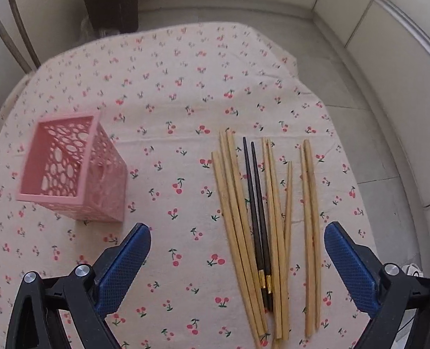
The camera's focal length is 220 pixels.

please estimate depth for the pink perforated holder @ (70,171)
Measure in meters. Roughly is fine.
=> ~0.21 m
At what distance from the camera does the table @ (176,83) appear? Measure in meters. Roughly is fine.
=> ~0.29 m
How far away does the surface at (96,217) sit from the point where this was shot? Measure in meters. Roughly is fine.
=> ~0.19 m
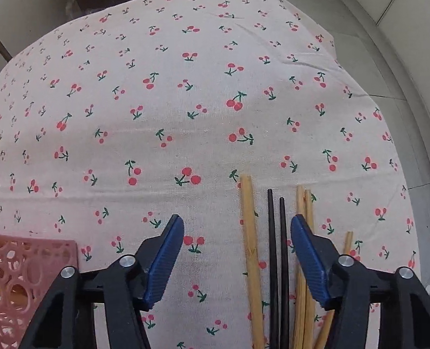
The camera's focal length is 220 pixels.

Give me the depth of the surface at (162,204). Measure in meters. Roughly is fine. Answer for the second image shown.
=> ~0.14 m
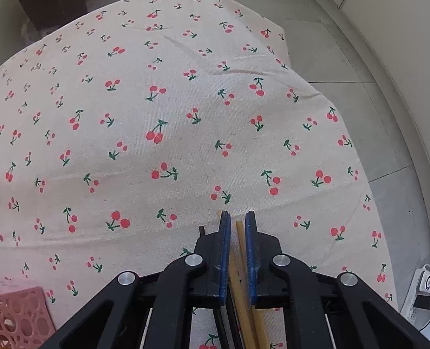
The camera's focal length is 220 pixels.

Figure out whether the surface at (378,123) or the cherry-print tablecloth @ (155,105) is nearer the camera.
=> the cherry-print tablecloth @ (155,105)
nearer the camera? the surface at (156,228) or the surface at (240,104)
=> the surface at (156,228)
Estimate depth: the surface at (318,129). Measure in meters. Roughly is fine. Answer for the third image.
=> ~0.16 m
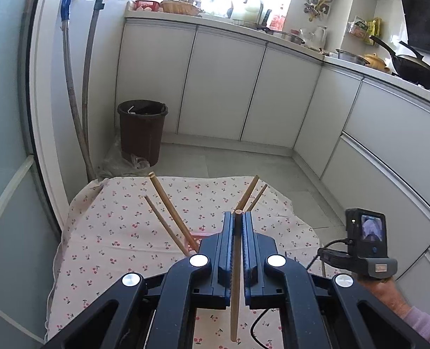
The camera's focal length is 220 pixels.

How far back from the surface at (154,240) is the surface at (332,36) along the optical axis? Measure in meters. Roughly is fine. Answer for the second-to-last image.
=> ~0.44 m
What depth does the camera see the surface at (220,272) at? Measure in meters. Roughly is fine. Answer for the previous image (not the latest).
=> ~0.08 m
